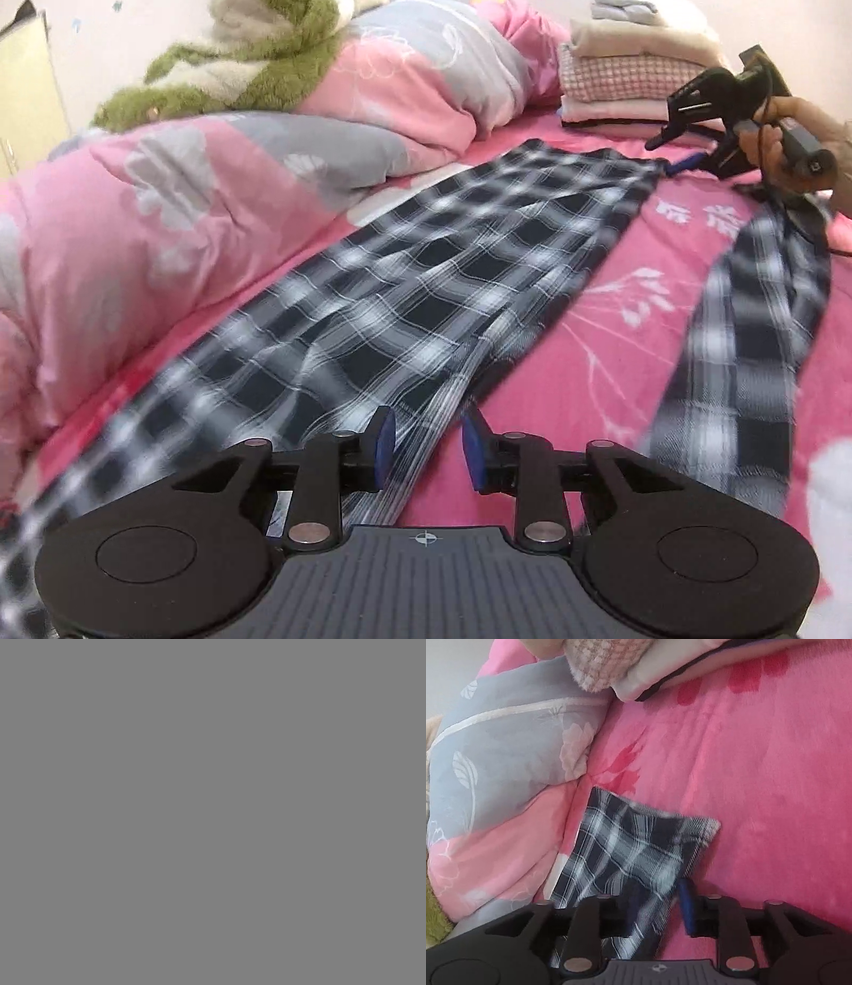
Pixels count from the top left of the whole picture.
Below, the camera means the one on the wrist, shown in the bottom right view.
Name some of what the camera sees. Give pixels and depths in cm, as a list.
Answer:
- trouser cuff [640, 845]: 23.5 cm

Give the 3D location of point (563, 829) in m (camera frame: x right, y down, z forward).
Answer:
(-0.116, 0.026, 0.417)

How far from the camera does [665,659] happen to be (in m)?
0.22

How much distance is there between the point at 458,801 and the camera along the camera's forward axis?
0.33 metres

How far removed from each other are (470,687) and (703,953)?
0.45m

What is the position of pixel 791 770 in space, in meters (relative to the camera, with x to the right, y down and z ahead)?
(0.083, -0.023, 0.137)

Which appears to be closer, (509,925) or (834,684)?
(509,925)

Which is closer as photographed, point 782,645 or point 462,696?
point 782,645

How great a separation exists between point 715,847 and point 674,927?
0.06 meters

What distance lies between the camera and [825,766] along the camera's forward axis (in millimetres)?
118

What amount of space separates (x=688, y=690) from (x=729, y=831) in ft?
0.60

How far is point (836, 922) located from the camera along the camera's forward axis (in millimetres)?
88

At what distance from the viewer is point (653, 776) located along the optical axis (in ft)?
0.87

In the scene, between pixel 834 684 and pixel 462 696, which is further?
pixel 462 696

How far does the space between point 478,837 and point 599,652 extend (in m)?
0.29

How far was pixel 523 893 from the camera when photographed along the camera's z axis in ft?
1.28

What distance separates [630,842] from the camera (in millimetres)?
251

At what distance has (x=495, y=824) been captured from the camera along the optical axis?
356mm
